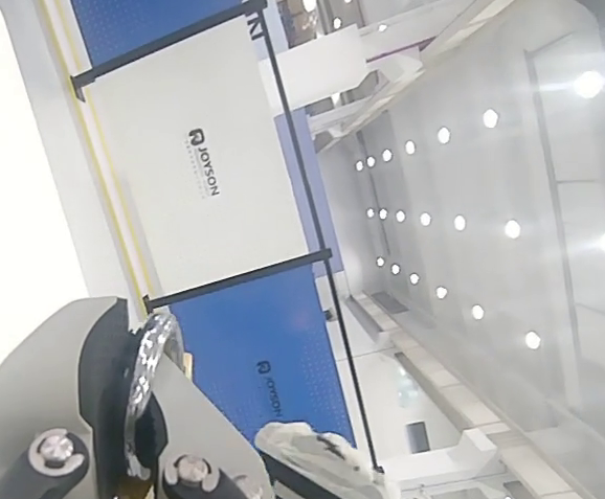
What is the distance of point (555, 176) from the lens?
6598 mm

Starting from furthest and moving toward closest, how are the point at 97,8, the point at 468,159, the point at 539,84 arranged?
the point at 468,159 > the point at 539,84 > the point at 97,8

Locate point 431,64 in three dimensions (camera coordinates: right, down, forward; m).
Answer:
(1.588, -2.359, 7.770)

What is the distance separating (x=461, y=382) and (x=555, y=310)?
1.958 m

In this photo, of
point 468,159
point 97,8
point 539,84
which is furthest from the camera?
point 468,159

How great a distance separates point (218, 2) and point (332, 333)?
6.754ft

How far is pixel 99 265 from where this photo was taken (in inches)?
100.97

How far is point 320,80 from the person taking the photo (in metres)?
6.810

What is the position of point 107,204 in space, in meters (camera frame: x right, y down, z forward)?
(-1.159, -0.305, 2.988)

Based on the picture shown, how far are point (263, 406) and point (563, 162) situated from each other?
473.2 cm

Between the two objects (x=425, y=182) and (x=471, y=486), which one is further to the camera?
(x=425, y=182)

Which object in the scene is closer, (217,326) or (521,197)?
(217,326)

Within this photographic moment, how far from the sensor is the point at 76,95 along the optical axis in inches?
115.55

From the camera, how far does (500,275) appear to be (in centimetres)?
745.3

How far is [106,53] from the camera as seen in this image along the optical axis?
291.5 centimetres

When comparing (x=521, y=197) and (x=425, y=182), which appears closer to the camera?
(x=521, y=197)

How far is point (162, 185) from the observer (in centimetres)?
302.5

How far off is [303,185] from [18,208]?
8.664ft

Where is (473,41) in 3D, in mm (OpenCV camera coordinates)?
(1990, -2487, 7427)

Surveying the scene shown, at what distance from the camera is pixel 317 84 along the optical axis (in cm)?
679.7

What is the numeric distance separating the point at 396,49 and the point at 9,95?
24.667 feet

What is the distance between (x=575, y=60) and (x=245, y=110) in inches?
177.67

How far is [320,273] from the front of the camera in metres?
3.606
